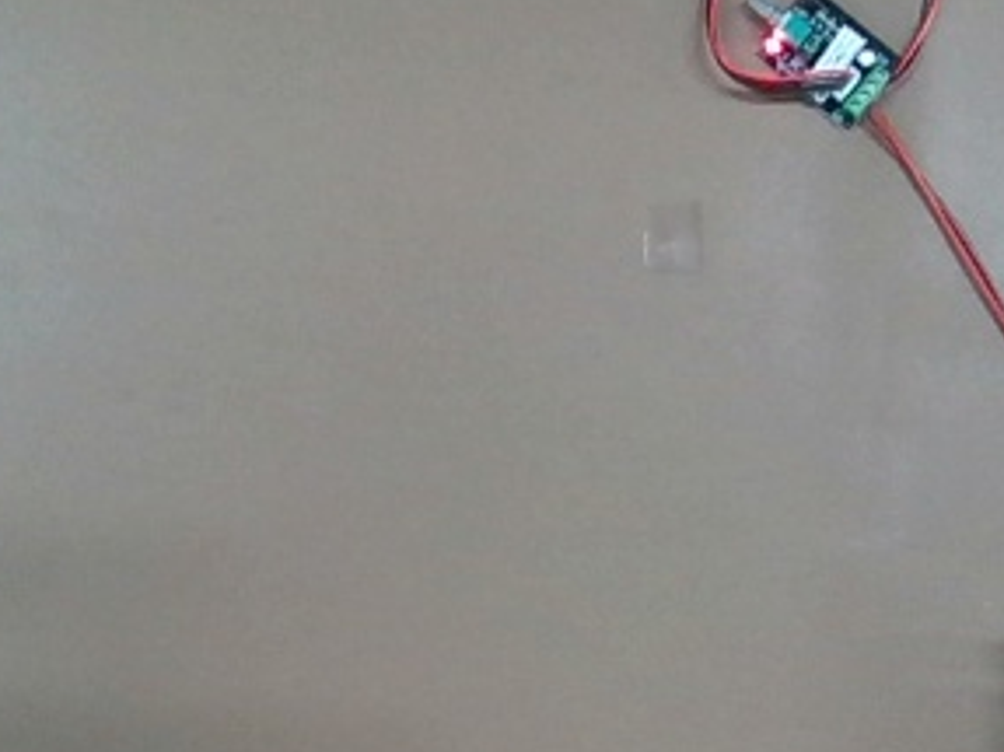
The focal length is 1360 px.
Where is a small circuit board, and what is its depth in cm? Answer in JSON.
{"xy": [816, 36], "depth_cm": 54.7}
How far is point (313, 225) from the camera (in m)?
0.56
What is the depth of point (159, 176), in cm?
55.6
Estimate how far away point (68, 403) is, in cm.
56.5
